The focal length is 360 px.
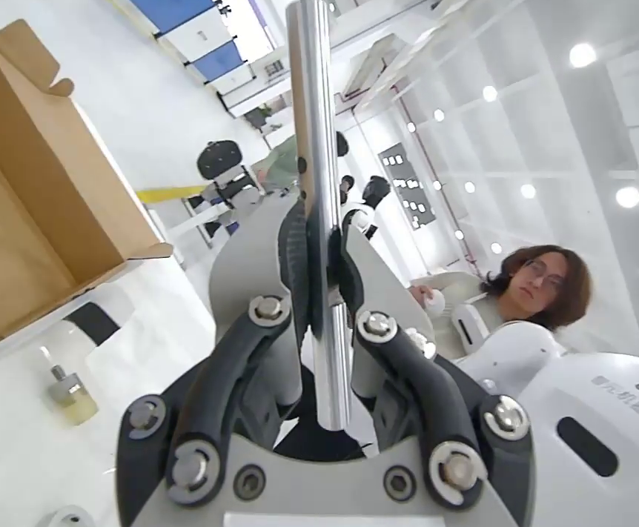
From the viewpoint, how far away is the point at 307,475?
0.06m

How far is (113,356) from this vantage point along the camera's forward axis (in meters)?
0.45

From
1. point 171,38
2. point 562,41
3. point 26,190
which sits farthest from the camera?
point 171,38

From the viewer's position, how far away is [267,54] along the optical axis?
5618 mm

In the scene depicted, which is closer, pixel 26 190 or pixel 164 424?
pixel 164 424

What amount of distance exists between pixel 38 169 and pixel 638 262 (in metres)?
5.76

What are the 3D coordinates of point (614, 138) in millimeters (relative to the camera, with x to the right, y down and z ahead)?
(3296, -1380, 3680)

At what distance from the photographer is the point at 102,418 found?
0.39 m

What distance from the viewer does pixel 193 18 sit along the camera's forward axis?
434.4 centimetres

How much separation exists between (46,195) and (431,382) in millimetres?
501

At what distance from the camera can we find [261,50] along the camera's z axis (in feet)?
18.34

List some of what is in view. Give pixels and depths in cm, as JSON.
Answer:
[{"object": "rod", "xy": [315, 170], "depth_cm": 12.3}]

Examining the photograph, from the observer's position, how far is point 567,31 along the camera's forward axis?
3.50m

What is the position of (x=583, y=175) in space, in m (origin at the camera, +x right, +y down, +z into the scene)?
(3.298, -1.090, 4.199)

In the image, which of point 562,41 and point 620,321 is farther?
point 620,321

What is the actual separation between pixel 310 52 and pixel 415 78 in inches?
279.20

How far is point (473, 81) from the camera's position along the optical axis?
16.493 ft

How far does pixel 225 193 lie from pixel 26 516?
359mm
